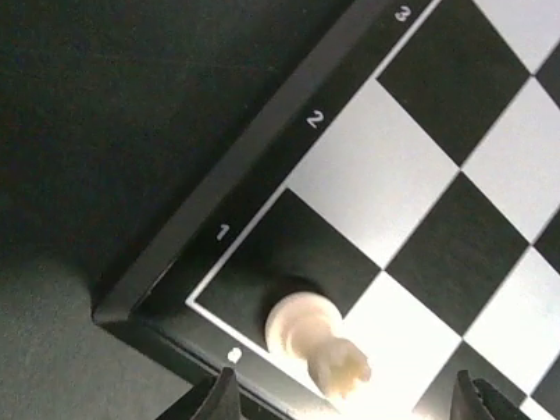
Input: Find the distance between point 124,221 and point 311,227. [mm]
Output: 42 mm.
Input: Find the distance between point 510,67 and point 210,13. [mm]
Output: 74 mm.
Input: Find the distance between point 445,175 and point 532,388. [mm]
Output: 70 mm.
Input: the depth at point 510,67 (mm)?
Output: 131 mm.
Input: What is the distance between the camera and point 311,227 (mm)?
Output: 123 mm.
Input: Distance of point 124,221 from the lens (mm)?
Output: 127 mm.
